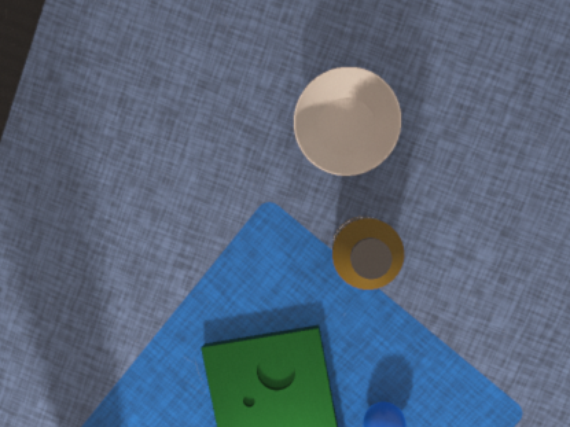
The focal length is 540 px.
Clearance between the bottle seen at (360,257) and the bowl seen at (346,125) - 4 centimetres
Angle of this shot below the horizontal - 85 deg
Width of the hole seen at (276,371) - 4 centimetres
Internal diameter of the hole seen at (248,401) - 1 centimetre
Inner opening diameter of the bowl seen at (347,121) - 9 centimetres
